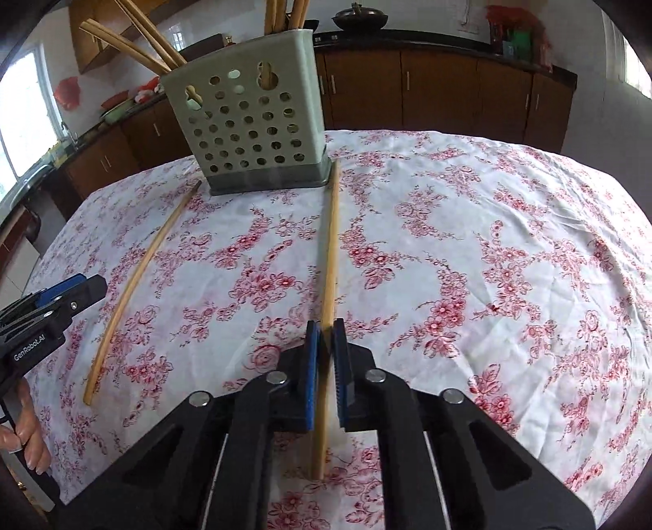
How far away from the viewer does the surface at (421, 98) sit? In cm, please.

104.0

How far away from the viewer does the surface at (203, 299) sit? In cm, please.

15.8

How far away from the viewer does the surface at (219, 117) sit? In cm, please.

17.7

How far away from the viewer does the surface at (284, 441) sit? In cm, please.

9.7

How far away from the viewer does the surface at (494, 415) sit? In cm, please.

8.6

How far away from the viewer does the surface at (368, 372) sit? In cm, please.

8.0

